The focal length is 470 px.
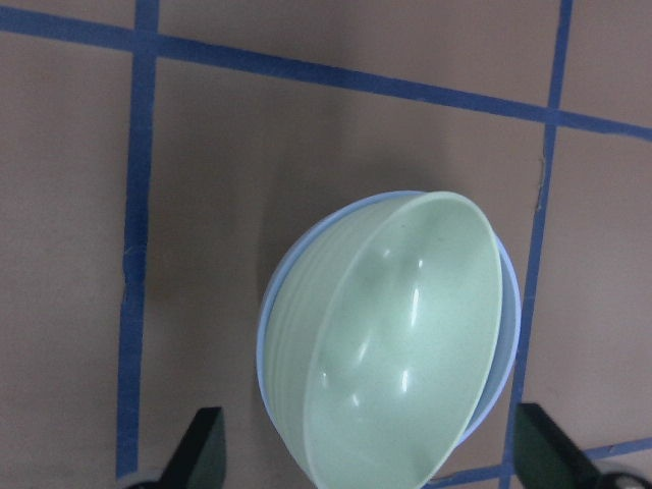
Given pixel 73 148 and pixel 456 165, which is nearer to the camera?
pixel 73 148

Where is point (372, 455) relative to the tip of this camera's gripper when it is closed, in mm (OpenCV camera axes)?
(9, 44, 68)

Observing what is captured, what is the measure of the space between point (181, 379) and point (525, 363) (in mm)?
222

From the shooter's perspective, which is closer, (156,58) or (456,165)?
(156,58)

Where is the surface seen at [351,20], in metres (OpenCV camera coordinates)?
(0.012, -0.116, 0.243)

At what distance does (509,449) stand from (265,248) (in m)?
0.224

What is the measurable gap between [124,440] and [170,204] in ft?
0.387

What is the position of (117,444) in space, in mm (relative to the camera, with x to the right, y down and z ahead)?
(-103, 97, 230)

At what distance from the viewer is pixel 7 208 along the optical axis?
7.89 inches

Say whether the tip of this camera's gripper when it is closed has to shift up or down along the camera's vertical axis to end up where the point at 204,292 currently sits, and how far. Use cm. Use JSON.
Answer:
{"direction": "up", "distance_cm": 3.4}

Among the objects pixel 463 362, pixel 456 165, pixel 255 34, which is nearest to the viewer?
pixel 255 34

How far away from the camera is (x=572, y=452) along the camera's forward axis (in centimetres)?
11.5

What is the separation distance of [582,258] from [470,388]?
0.143 meters

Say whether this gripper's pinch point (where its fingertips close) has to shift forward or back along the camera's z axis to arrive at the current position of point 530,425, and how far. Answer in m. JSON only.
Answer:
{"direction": "back", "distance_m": 0.028}

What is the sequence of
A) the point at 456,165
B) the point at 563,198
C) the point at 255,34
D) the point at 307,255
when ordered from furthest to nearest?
the point at 563,198 > the point at 456,165 > the point at 255,34 > the point at 307,255

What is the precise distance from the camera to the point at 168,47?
215mm

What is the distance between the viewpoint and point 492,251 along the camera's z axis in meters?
0.229

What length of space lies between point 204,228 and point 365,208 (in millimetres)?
82

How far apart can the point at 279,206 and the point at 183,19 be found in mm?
96

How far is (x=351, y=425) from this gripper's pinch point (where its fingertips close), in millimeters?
85

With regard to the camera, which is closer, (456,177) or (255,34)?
(255,34)

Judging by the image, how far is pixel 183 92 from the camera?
0.219 meters

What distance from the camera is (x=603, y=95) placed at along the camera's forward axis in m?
0.311

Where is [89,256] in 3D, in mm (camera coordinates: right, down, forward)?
(-109, 4, 214)

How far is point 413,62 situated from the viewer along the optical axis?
0.259 metres

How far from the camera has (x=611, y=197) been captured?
326mm

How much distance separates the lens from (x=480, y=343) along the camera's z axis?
24.8cm
